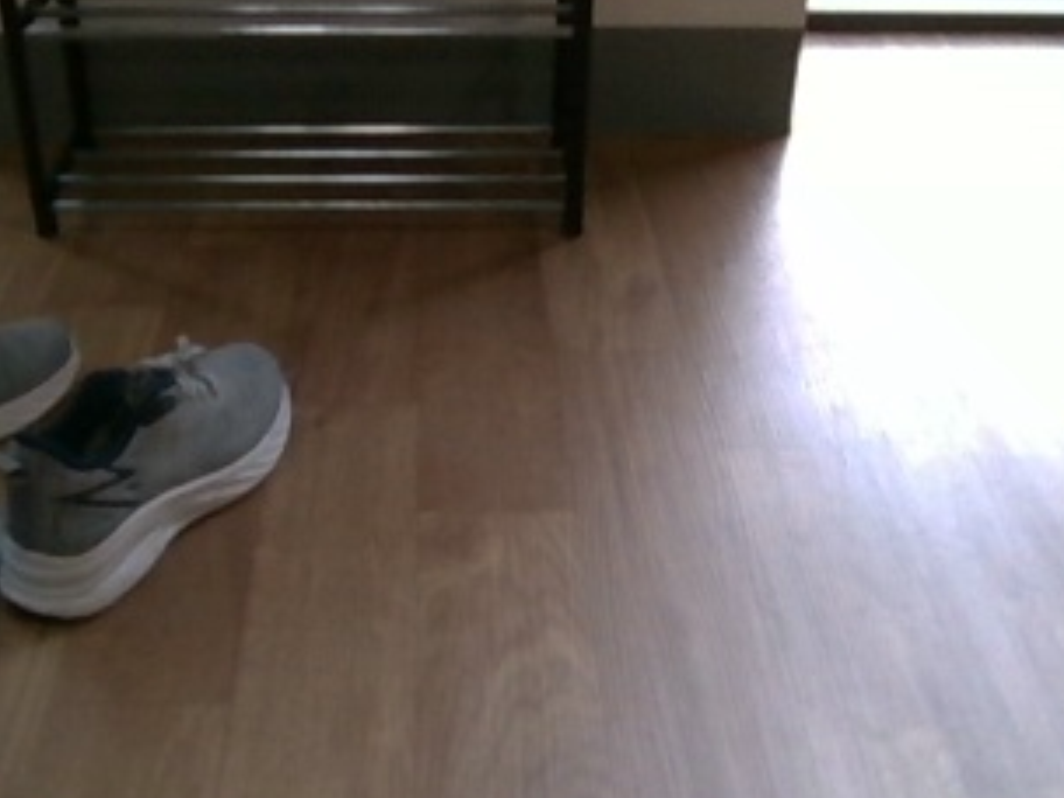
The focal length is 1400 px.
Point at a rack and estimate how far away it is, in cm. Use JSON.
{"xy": [519, 166], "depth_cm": 137.8}
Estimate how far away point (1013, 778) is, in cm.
74.3
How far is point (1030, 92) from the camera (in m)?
1.628
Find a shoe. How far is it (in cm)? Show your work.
Pixel: (169, 439)
Opposite edges: (2, 570), (264, 355)
Span in the image = √((264 - 2)² + (570 - 355)²) = 339 px
True span ≈ 22.4 cm
Distance from the camera = focal length · true span / span in the image = 1400 · 22.4 / 339 = 92.5 cm
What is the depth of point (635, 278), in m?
1.236
